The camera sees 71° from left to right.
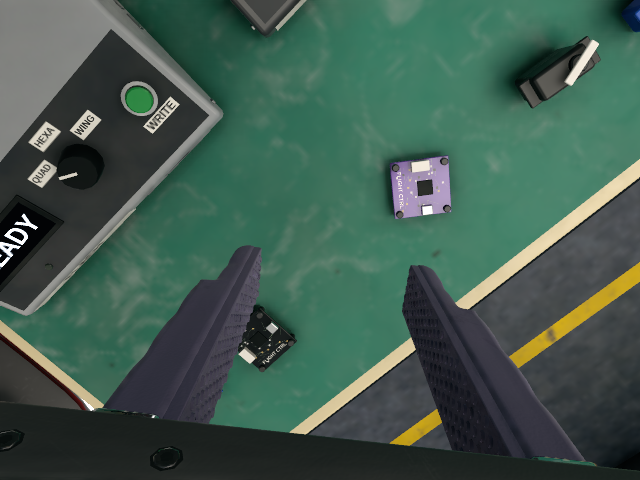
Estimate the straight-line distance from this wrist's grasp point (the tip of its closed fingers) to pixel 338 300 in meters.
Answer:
0.194

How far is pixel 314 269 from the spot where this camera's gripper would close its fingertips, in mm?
183

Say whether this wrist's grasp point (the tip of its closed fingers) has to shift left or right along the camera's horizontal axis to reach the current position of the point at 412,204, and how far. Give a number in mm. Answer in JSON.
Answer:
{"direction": "right", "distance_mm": 69}

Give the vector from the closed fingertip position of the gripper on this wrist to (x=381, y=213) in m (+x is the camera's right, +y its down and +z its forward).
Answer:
(0.046, -0.041, 0.167)

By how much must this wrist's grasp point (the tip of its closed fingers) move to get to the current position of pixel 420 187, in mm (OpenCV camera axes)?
(74, -60, 147)

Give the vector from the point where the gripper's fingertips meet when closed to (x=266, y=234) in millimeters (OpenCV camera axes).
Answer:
(-52, -23, 175)

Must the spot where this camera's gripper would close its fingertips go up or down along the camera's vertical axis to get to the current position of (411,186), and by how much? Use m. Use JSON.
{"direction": "up", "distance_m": 0.061}

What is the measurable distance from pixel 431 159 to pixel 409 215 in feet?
0.156

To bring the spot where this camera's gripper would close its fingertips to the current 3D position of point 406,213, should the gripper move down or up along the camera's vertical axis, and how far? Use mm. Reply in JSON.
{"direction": "up", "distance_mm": 40}

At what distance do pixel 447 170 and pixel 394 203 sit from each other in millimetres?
48

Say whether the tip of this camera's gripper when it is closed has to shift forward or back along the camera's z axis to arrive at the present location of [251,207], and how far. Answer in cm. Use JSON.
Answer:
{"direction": "forward", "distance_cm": 16.8}

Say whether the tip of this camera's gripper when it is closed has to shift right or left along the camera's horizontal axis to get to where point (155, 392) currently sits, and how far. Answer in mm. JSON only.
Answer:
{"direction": "left", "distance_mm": 42}

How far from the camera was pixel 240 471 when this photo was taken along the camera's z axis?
66 millimetres

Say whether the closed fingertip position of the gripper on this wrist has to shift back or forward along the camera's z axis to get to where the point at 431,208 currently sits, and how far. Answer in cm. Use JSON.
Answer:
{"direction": "forward", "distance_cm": 15.0}

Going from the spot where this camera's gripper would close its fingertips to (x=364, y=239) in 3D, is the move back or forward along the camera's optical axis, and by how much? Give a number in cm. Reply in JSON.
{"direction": "forward", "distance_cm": 17.4}

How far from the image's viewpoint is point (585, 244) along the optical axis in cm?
122.1

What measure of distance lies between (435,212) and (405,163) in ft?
0.156

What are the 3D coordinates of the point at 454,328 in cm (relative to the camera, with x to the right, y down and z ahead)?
(4.4, 2.9, 14.5)

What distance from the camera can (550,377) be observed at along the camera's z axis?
1.342 m

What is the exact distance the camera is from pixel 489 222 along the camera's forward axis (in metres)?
0.374
